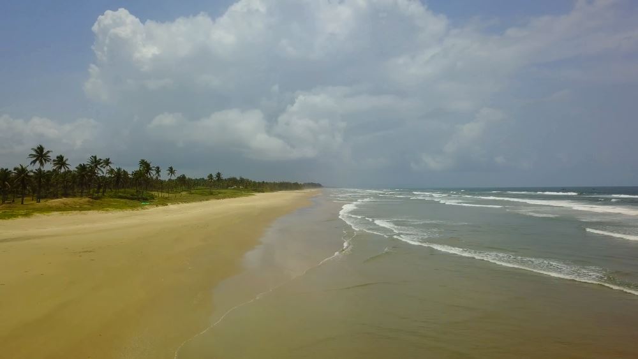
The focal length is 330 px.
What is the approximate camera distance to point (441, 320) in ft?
24.5

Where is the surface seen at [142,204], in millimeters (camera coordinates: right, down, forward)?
(-24629, 3474, 46750)

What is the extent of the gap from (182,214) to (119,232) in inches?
538

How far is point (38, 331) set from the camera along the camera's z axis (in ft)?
20.2

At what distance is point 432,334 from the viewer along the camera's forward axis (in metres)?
6.74

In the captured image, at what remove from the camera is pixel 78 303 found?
7590 mm

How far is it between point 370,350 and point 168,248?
1122 centimetres

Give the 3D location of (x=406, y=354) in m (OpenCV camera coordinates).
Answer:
(1.54, 3.10, 5.94)

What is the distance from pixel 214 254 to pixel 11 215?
27178 mm

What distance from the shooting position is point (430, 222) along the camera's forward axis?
26484 mm

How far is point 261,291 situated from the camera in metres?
9.47

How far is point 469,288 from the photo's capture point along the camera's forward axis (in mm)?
9734

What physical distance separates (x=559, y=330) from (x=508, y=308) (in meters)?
1.28

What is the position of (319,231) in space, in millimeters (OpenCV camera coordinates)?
(62, 3391, 21703)

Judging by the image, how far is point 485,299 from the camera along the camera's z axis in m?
8.86

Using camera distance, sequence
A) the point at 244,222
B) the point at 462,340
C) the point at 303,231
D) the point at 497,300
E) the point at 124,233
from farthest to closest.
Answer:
the point at 244,222
the point at 303,231
the point at 124,233
the point at 497,300
the point at 462,340

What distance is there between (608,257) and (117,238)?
71.7 feet

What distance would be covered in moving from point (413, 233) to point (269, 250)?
9610 millimetres

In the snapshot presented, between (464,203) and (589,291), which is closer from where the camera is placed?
(589,291)

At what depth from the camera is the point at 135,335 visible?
6.26 meters

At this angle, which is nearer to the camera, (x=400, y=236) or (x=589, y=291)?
(x=589, y=291)

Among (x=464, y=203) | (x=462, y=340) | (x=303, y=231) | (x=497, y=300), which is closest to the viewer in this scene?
(x=462, y=340)

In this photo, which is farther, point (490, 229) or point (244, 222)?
point (244, 222)
